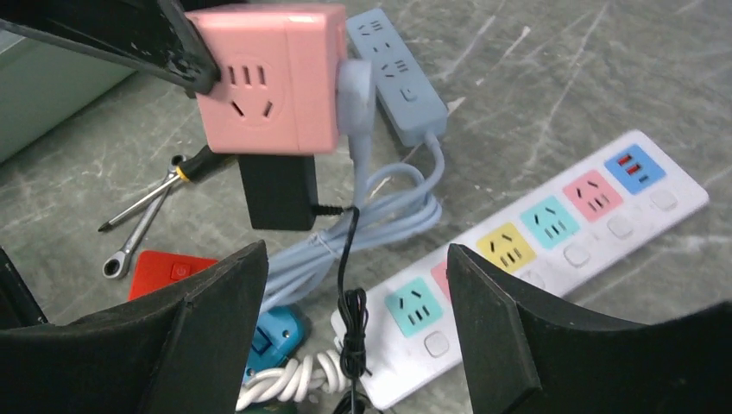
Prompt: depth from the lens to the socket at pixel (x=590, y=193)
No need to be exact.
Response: The socket at pixel (x=590, y=193) sits about 0.30 m away.

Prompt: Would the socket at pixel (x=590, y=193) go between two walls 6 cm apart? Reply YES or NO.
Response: YES

